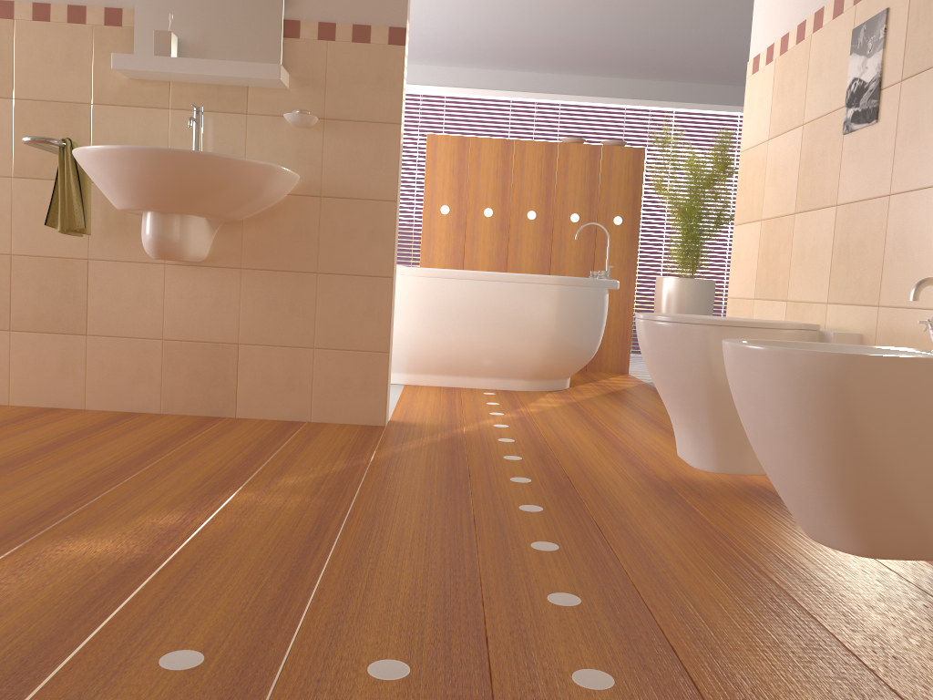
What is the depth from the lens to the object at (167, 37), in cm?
270.5
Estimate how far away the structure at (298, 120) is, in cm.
276.6
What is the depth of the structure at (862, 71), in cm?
208.5
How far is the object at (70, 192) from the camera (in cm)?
264.6
